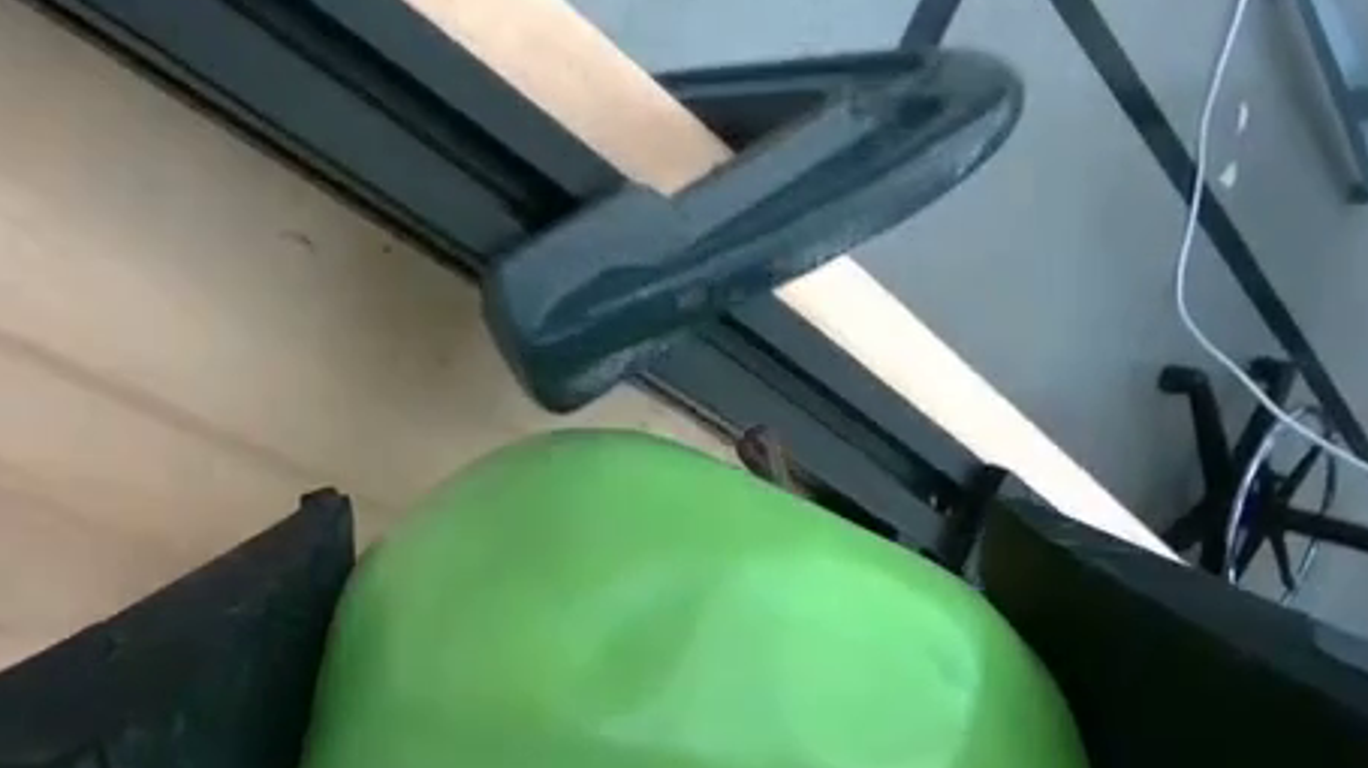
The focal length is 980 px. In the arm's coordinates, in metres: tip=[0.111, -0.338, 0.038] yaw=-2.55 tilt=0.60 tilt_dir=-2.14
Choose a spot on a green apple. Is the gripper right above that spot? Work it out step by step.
Green apple: at (688, 679)
Spot straight below the gripper: (687, 532)
Gap right in the image ≈ -0.021 m
Gap up in the image ≈ -0.001 m
Image right, in the arm's axes = (cos(yaw), sin(yaw)) = (cos(-2.55), sin(-2.55)) = (-0.830, -0.558)
Image up, in the arm's axes = (-sin(yaw), cos(yaw)) = (0.558, -0.830)
Move = gap right × image right + gap up × image up = -0.021 × (-0.830, -0.558) + (-0.001) × (0.558, -0.830) = (0.017, 0.013) m
New position = tip + move = (0.111, -0.338) + (0.017, 0.013) = (0.128, -0.325) m
Distance to move = √(0.017² + 0.013²) = 0.021 m
Lined up (within 0.02 m)? 0.021 ≥ 0.02, so no
